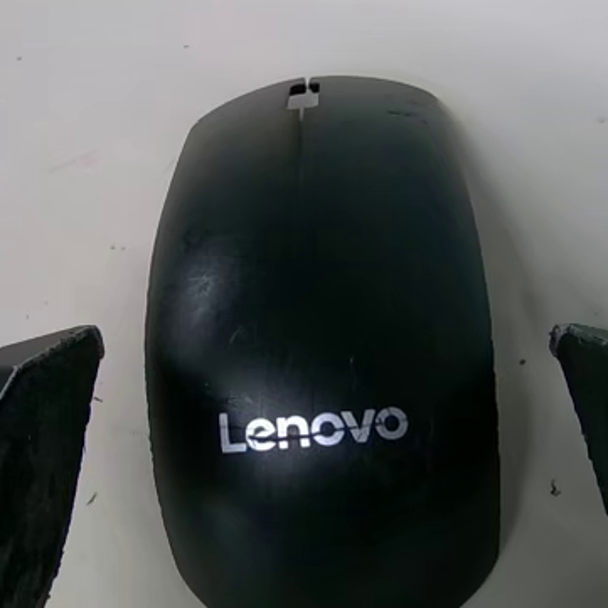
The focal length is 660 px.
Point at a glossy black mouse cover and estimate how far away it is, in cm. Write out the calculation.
Position in the image: (322, 393)
Endpoints: (148, 375), (492, 354)
Apparent span = √((492 - 148)² + (375 - 354)²) = 345 px
Real span ≈ 5.1 cm
Depth = focal length × real span / apparent span = 660 × 5.1 / 345 = 9.8 cm
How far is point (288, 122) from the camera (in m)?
0.120
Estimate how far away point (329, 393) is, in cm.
8.9
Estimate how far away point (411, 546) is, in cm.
8.8
